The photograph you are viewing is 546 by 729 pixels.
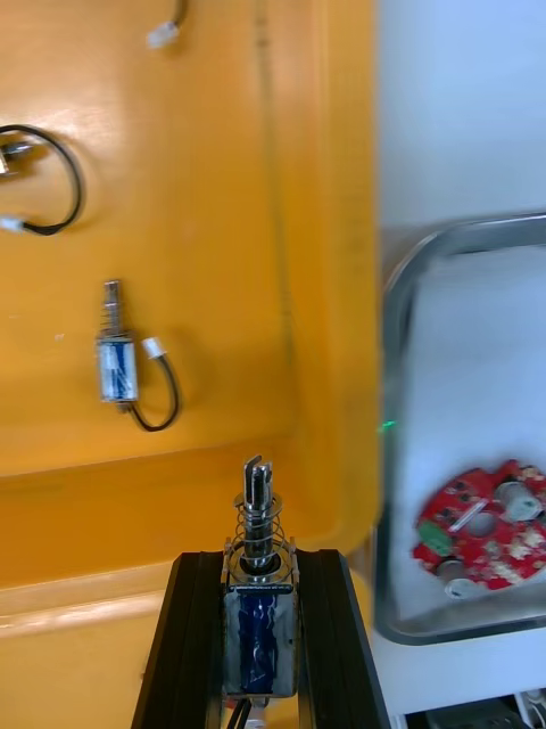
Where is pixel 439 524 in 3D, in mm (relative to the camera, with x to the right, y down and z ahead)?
(105, 101, 263)

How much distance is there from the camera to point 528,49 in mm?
175

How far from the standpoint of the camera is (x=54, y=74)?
0.160 m

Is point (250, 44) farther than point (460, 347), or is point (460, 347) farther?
point (460, 347)

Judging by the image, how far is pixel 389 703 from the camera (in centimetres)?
35.5

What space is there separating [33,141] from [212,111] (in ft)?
0.225

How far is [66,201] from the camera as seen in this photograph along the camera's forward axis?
0.177 metres

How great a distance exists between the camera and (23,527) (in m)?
0.199

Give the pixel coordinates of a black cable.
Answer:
[79,187]

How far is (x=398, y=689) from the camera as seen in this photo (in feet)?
1.142

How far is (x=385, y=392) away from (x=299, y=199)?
11.4cm

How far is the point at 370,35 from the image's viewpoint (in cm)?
10.9

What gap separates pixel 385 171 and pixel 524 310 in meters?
0.098

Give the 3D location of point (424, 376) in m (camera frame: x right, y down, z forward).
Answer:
(0.082, 0.012, 0.225)

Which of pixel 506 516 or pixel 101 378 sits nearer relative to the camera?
pixel 101 378

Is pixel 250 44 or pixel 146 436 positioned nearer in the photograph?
pixel 250 44

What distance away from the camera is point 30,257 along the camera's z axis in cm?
18.5

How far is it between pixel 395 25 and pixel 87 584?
0.246 m
